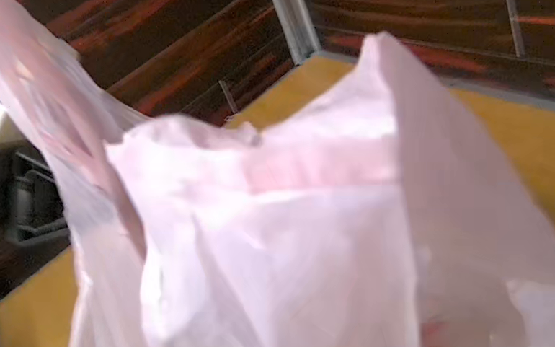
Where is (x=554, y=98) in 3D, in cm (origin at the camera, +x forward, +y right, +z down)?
(63.3, 34.3, -9.1)

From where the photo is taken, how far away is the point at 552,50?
58.9cm

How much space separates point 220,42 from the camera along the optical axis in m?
0.917

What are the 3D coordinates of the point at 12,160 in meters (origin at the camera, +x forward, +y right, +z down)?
(0.325, -0.186, -0.009)

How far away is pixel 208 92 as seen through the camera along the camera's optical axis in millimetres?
937

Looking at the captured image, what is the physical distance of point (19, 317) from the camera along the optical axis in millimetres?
715

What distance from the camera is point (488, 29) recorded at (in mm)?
638

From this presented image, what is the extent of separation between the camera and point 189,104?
92.2 cm

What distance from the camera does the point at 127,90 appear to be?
0.844 metres

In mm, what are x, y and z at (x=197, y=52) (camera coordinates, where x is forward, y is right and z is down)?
(896, -153, -217)

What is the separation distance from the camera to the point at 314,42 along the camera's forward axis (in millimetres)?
993

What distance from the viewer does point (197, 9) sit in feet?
2.857
